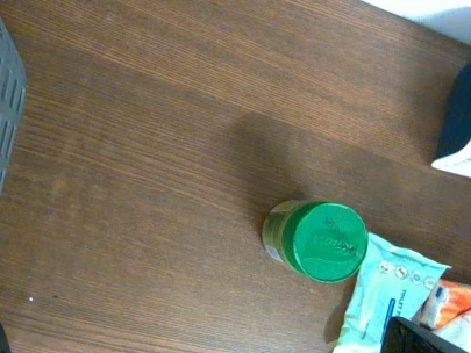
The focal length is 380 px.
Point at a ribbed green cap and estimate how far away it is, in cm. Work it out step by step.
Pixel: (326, 233)
Edge pixels: (283, 242), (366, 242)
Size in the image = 366 - 283 = 83 px
Actual size ≈ 6.8 cm
Distance from the camera = focal length · actual size / size in the image = 380 · 6.8 / 83 = 31.1 cm
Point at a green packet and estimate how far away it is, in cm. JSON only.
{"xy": [398, 274], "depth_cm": 37.5}
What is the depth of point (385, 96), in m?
0.402
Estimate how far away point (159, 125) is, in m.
0.367
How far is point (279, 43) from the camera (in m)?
0.383
